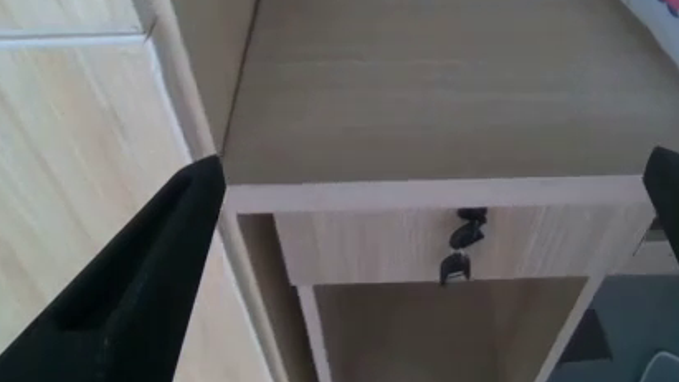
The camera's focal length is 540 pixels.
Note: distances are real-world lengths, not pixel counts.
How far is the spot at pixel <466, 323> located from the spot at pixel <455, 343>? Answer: around 41 millimetres
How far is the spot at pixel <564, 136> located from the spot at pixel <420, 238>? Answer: around 132 millimetres
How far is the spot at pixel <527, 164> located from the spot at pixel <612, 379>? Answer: around 792 millimetres
